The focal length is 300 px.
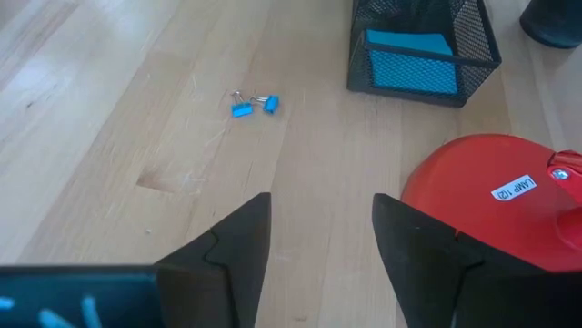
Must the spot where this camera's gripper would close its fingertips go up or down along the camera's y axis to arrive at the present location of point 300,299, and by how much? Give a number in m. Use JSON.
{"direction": "down", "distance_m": 0.064}

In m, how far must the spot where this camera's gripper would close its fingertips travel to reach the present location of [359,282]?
0.104

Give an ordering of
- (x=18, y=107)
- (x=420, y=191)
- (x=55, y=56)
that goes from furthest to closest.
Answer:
(x=55, y=56), (x=18, y=107), (x=420, y=191)

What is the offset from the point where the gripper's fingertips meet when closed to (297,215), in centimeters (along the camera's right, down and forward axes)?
(-0.4, 1.7, 9.8)

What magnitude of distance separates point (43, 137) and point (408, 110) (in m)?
0.295

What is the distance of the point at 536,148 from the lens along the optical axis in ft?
0.704

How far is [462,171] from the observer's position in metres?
0.202

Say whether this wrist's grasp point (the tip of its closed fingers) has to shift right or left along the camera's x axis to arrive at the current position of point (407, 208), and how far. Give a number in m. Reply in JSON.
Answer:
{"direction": "right", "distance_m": 0.026}

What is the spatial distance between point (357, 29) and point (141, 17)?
21.8cm

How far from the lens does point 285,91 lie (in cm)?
26.1

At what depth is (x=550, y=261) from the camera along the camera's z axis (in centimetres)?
17.5

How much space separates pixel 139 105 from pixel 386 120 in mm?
207

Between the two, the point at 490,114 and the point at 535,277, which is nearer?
the point at 535,277

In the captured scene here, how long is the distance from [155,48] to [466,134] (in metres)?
0.287

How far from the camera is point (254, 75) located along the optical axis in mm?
268

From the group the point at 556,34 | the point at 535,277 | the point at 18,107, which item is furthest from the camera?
the point at 556,34

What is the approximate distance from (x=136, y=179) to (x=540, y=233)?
10.58 inches

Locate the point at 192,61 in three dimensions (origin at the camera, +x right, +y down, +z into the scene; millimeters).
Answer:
(-88, -93, 272)

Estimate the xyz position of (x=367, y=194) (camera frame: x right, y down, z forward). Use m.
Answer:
(0.058, 0.023, 0.218)

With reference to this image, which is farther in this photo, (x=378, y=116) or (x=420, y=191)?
(x=378, y=116)

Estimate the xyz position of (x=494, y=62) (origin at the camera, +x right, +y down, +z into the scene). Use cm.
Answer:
(15.5, -7.6, 22.2)

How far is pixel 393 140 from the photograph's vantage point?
0.243 metres

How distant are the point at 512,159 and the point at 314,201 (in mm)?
143

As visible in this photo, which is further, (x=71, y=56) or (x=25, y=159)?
(x=71, y=56)

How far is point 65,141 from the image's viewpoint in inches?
8.83

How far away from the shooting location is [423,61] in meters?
0.234

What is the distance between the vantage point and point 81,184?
0.209m
